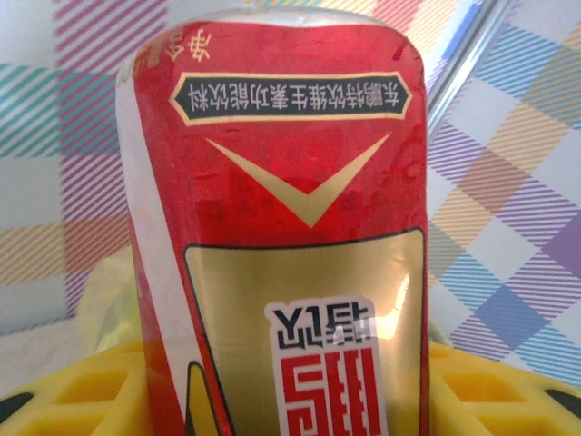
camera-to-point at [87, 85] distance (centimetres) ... 32.2
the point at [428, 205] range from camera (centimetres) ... 72.5
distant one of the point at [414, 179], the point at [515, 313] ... point at [515, 313]
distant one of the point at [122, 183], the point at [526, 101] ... point at [526, 101]
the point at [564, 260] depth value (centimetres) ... 56.2
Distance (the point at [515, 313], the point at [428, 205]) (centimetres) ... 24.8
